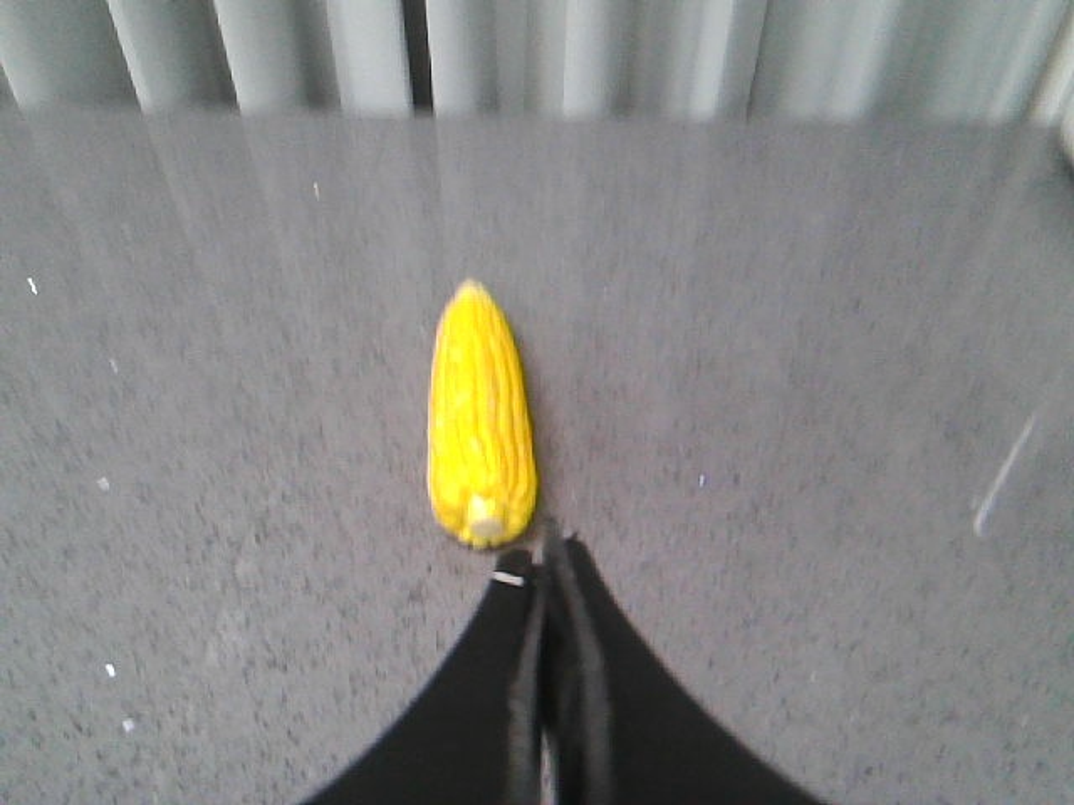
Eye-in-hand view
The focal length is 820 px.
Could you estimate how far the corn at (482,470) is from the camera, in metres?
0.362
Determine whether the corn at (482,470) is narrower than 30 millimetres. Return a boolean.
false
